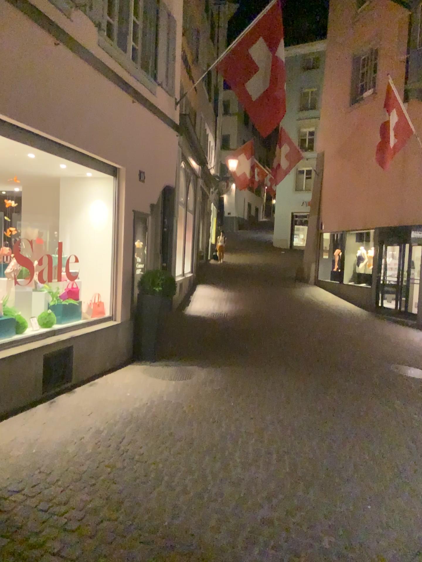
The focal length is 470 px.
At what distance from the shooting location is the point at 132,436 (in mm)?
4109

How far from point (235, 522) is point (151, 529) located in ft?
1.82

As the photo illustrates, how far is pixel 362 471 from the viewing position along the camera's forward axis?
13.5ft

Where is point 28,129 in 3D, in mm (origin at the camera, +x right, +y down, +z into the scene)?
(-1669, -1337, 4301)

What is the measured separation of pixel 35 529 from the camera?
8.55 ft

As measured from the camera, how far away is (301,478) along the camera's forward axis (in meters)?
3.77

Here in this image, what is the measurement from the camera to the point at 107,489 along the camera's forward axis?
10.4 feet

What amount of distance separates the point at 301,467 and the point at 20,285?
318cm

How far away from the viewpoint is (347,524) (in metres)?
3.22

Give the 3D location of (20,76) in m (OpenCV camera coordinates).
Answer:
(-1.70, -1.77, 4.18)

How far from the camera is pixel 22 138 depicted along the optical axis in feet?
14.1

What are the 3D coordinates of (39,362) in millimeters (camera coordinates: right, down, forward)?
(-1706, 875, 4680)

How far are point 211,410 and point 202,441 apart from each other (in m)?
0.78

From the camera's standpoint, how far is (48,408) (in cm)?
446

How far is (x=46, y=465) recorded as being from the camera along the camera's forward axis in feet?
11.1
